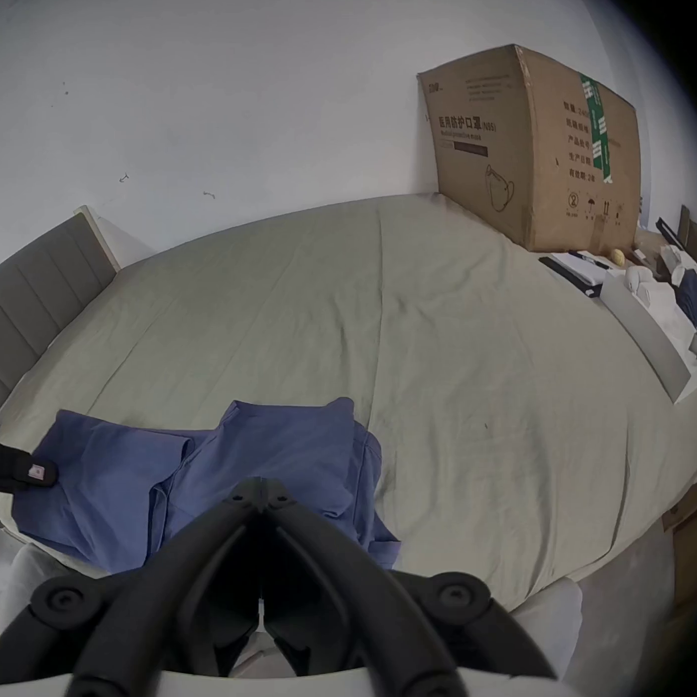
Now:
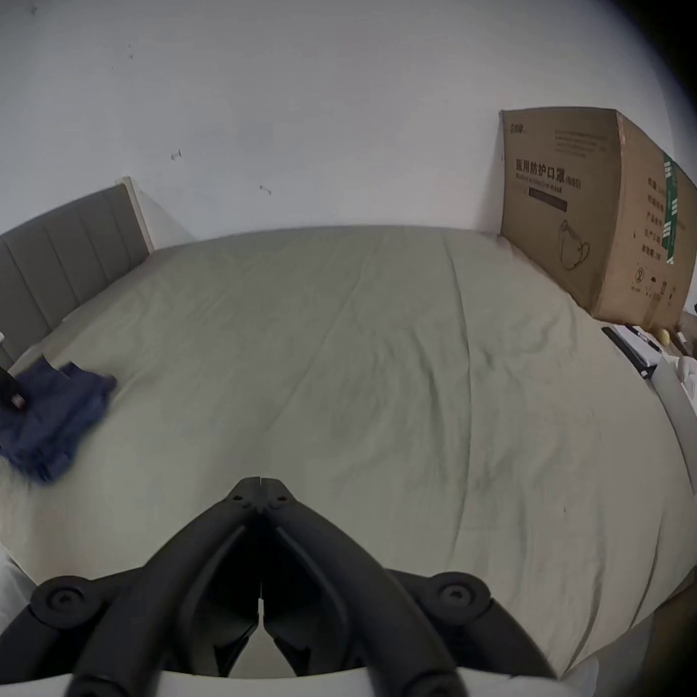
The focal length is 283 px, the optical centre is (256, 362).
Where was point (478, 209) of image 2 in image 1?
[413, 173]
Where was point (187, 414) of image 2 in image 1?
[149, 396]
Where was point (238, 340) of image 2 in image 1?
[188, 332]
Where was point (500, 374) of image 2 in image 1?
[413, 316]
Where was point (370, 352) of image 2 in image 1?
[292, 320]
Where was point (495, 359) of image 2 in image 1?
[409, 305]
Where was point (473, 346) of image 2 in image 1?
[388, 297]
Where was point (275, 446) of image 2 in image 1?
[212, 406]
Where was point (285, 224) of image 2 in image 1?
[233, 223]
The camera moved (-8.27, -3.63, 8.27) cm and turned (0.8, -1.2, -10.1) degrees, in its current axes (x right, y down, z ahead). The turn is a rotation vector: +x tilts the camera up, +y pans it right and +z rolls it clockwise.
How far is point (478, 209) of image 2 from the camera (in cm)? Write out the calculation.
In image 1: (413, 173)
Lens distortion: too large to triangulate
Estimated depth ≈ 73.6 cm
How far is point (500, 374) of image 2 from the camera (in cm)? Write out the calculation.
In image 1: (413, 316)
Lens distortion: too large to triangulate
Estimated depth ≈ 29.6 cm
